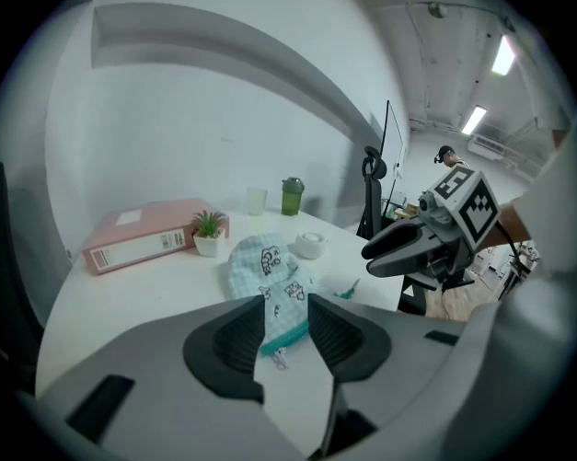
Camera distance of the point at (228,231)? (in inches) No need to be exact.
13 in.

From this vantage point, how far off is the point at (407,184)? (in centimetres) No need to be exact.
297 cm.

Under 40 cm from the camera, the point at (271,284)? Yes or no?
Yes.

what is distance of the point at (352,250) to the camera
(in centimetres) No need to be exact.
37 cm.

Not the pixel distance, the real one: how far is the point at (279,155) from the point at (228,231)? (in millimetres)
531 mm.

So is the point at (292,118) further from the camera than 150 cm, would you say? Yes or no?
No.

